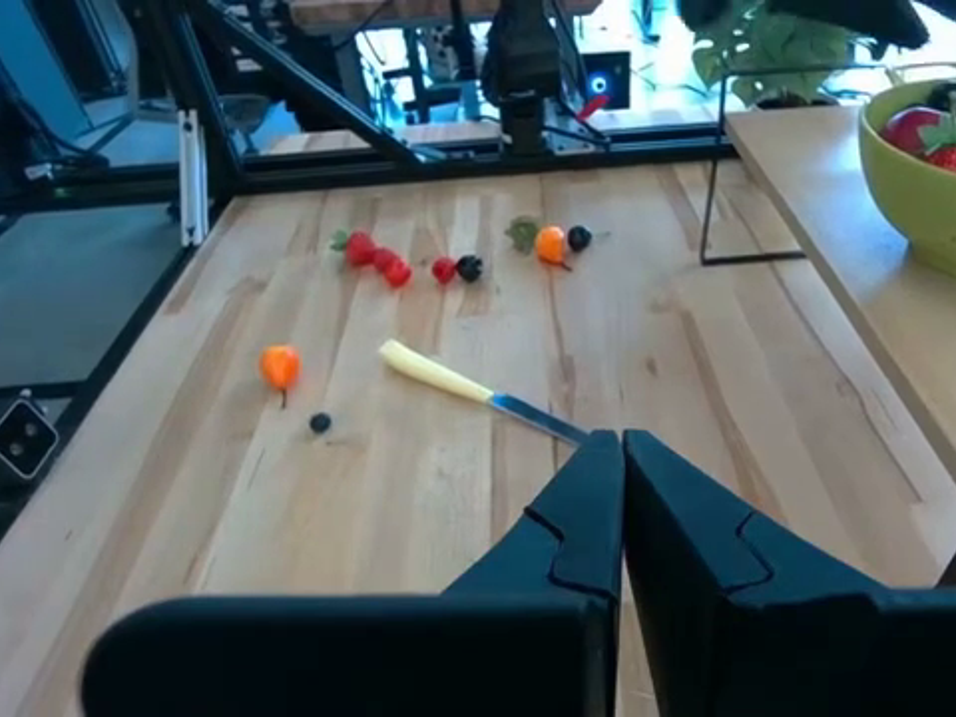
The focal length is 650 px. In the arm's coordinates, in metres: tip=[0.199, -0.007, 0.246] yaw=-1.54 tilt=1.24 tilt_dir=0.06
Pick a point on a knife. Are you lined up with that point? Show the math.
Knife: at (407, 361)
Going straight down, the gripper lands: below the image
Offset right in the image: about -0.161 m
Offset up in the image: about 0.321 m
Image right, in the arm's axes = (cos(yaw), sin(yaw)) = (cos(-1.54), sin(-1.54)) = (0.031, -1.000)
Image up, in the arm's axes = (-sin(yaw), cos(yaw)) = (1.000, 0.031)
Move = offset right * image right + offset up * image up = -0.161 * (0.031, -1.000) + 0.321 * (1.000, 0.031) = (0.316, 0.171) m
New position = tip + move = (0.199, -0.007) + (0.316, 0.171) = (0.515, 0.164) m
Length of the move = sqrt(0.316^2 + 0.171^2) = 0.359 m
Lined up (within 0.02 m)? 0.359 >= 0.02, so no
